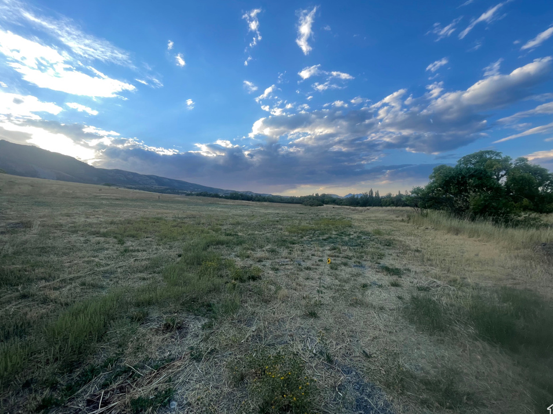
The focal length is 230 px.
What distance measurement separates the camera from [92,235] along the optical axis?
11.4m

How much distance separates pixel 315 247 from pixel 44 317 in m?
9.67

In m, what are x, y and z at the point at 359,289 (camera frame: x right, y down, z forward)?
(2.27, 2.26, 6.17)

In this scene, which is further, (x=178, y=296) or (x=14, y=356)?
(x=178, y=296)

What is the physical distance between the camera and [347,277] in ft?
23.5

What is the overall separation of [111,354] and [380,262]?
8.55 m

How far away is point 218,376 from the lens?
9.98 feet

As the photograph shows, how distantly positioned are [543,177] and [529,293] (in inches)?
565

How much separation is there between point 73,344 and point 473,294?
8.05 meters

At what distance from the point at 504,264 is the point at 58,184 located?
67.2m

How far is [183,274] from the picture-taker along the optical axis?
6.42m

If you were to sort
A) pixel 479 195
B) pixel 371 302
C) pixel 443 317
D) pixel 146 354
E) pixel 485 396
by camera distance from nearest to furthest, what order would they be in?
pixel 485 396
pixel 146 354
pixel 443 317
pixel 371 302
pixel 479 195

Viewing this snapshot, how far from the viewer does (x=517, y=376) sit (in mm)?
3008

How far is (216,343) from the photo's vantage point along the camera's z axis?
3.70 m

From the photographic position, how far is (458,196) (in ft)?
56.1

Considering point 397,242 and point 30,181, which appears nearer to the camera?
point 397,242

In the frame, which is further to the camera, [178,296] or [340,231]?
[340,231]

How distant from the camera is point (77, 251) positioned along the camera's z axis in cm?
839

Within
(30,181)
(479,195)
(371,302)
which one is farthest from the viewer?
(30,181)

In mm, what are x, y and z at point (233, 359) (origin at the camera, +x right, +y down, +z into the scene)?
(-632, 2248, 3334)

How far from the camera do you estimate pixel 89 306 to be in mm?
4252

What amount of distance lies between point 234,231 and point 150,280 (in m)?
9.41

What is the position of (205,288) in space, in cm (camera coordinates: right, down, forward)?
(-174, 201, 556)
